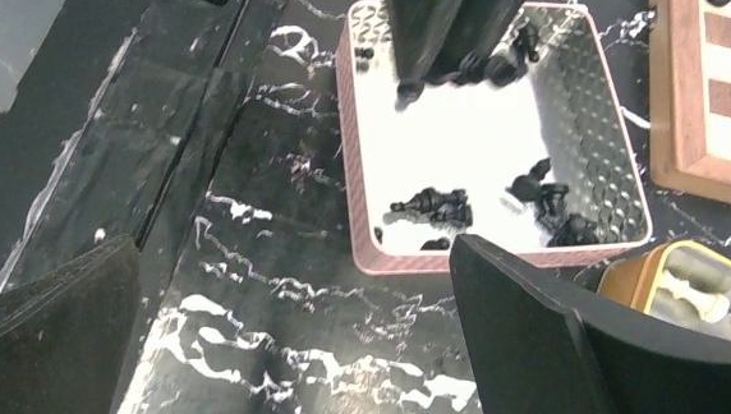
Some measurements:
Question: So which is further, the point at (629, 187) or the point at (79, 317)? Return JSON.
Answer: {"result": "point at (629, 187)"}

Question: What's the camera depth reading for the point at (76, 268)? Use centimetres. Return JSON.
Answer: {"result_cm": 10.9}

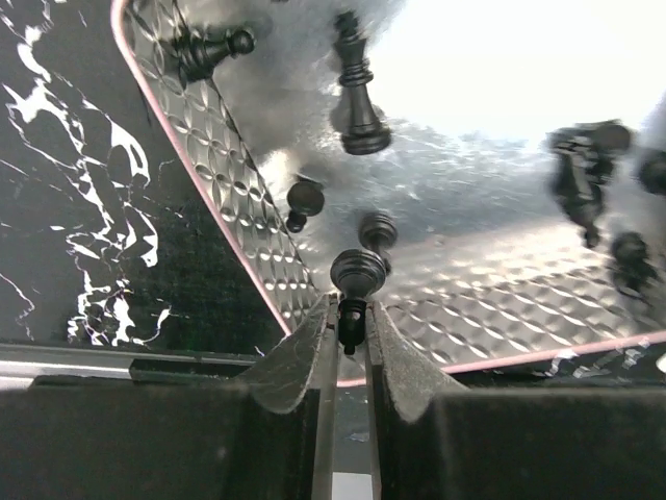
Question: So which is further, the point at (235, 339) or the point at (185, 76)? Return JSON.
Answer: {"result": "point at (235, 339)"}

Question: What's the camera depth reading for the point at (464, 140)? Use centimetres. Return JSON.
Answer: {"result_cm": 17.6}

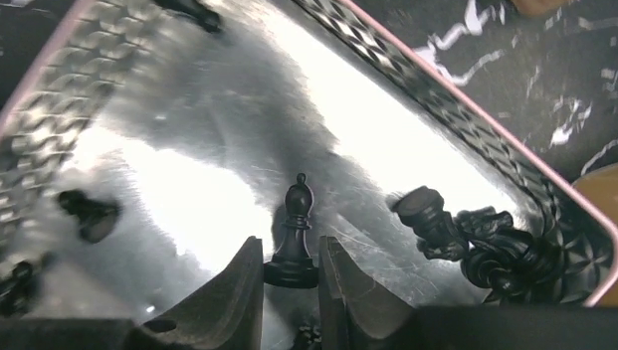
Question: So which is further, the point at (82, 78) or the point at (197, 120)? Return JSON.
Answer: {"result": "point at (197, 120)"}

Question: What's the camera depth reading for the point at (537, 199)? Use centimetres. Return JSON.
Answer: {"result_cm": 16.4}

